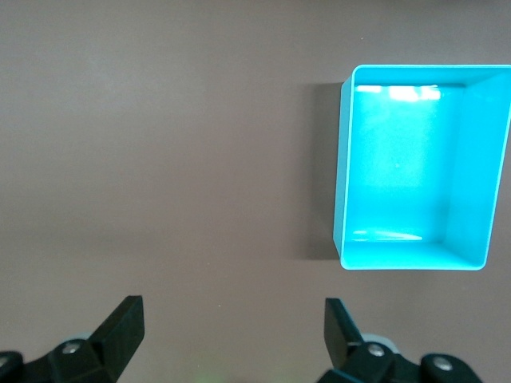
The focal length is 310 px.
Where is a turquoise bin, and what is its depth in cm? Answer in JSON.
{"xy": [399, 159], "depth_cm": 57.1}
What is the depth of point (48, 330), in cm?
65.5
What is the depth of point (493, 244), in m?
0.601
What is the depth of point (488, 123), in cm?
49.2
